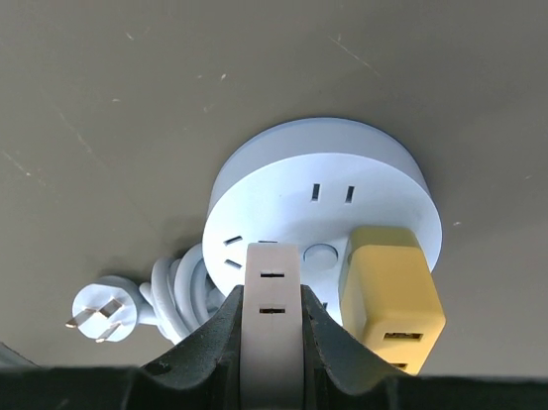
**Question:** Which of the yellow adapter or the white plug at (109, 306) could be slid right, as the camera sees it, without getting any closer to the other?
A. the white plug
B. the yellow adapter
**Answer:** B

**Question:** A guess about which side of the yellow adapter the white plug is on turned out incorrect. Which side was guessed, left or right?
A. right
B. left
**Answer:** A

